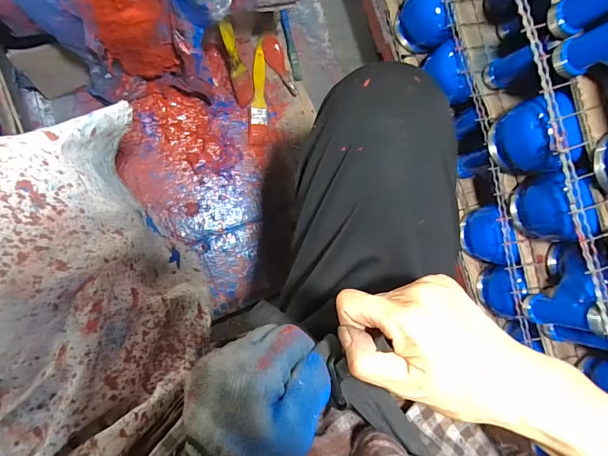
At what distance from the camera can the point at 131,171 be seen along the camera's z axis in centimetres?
62.0

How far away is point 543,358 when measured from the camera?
24.5cm

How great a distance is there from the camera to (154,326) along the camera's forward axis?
315 mm

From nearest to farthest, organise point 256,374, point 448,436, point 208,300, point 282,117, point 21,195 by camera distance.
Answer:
point 256,374
point 21,195
point 448,436
point 208,300
point 282,117

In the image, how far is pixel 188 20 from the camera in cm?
46.3

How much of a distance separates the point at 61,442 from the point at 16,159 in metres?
0.202

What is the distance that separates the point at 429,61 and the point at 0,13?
58.5 cm

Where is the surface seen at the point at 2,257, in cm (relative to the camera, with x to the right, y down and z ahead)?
(-20.2, 2.0, 23.2)

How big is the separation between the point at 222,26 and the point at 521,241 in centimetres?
55.4

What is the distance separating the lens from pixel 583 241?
1.522 ft

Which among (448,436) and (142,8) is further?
(142,8)

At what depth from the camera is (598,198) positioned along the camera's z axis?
18.95 inches

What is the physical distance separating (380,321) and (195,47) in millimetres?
449

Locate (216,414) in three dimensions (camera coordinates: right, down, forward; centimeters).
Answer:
(-5.4, 11.3, 22.1)

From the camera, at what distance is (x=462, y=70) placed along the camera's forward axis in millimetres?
577

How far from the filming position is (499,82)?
1.822 feet

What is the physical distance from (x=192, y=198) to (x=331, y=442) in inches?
19.30

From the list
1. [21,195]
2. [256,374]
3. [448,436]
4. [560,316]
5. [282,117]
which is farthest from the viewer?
[282,117]

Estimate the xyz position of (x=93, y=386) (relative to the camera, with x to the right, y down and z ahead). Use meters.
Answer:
(-0.156, 0.118, 0.263)

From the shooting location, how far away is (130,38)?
46.9cm

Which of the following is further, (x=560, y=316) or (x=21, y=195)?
(x=560, y=316)

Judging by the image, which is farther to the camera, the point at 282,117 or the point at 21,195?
the point at 282,117

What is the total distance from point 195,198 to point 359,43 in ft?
1.523
